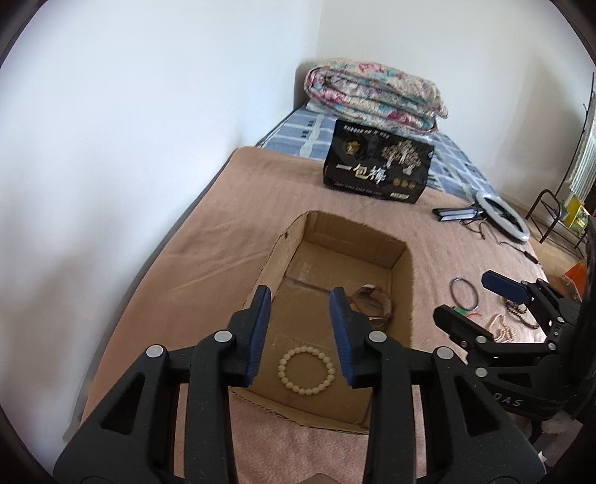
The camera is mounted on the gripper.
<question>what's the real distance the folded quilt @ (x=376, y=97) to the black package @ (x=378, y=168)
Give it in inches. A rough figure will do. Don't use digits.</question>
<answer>twenty-eight inches</answer>
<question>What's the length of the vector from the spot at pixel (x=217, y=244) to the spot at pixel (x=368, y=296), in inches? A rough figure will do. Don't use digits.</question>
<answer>nine inches</answer>
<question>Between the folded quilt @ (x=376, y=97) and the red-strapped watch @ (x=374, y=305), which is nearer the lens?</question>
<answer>the red-strapped watch</answer>
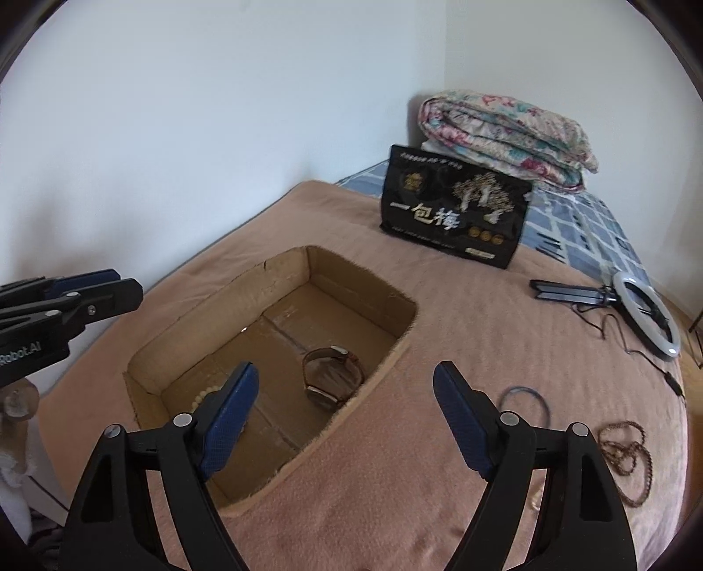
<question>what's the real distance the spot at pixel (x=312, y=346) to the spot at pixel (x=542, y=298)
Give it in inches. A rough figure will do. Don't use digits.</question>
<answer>fourteen inches</answer>
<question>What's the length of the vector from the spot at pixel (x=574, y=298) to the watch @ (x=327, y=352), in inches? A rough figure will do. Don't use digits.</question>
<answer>fifteen inches</answer>
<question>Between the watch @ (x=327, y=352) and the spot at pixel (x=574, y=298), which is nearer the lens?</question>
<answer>the watch @ (x=327, y=352)</answer>
